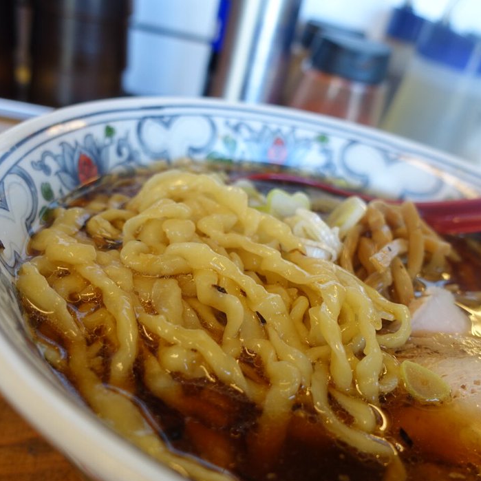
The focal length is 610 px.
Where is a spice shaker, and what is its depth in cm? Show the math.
Pixel: (345, 78)
Edge pixels: (292, 97), (386, 65)
Size in the image = sqrt((386 - 292)^2 + (97 - 65)^2) = 99 px
Physical size: about 5.8 cm
Depth = focal length * physical size / size in the image = 610 * 5.8 / 99 = 35.7 cm
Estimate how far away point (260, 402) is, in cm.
18.0
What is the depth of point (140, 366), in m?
0.18
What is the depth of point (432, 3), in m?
0.43
